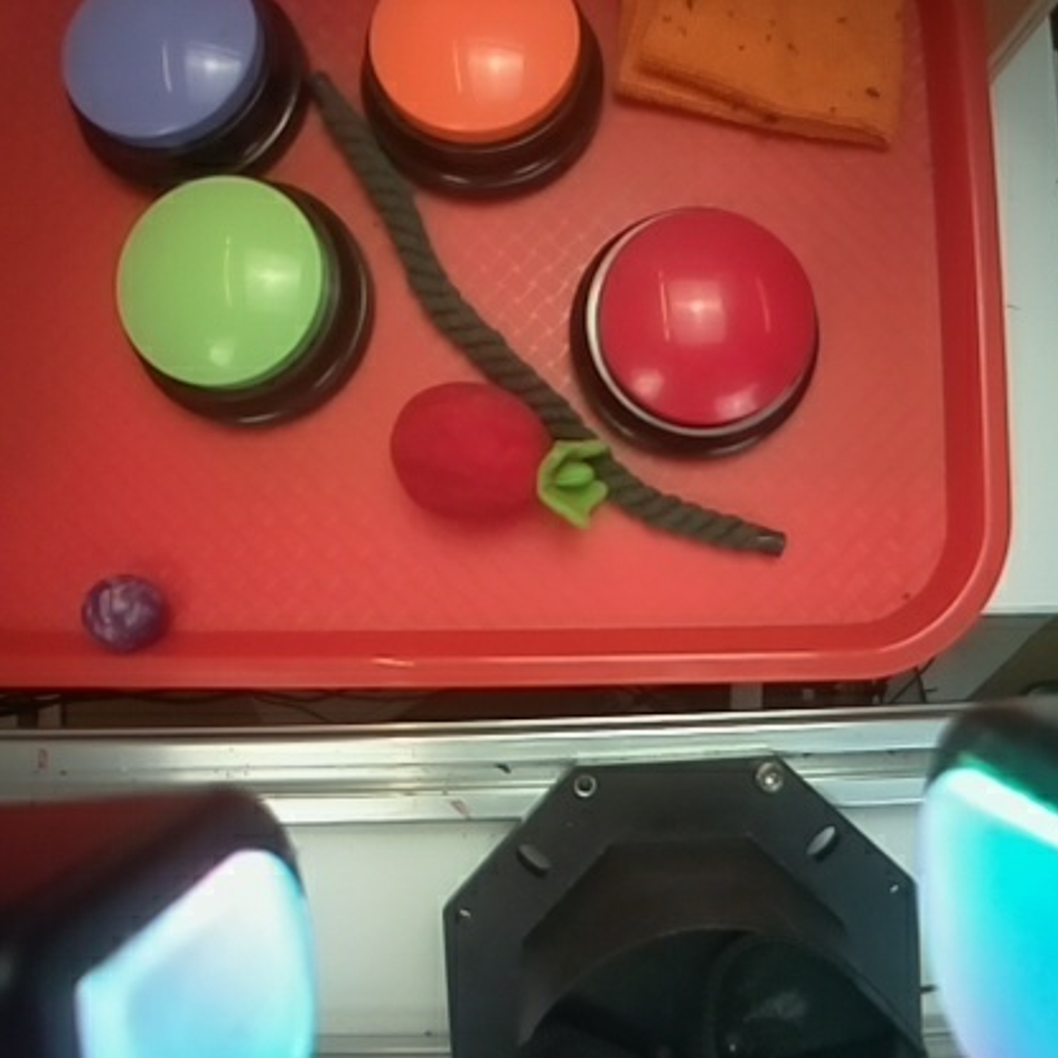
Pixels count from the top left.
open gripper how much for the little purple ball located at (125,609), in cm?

2.7 centimetres

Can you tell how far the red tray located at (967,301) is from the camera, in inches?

11.9 inches

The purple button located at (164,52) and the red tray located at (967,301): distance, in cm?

29.2 centimetres

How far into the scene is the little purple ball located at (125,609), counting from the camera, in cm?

27.4 centimetres

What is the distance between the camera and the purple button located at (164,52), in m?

0.267 metres

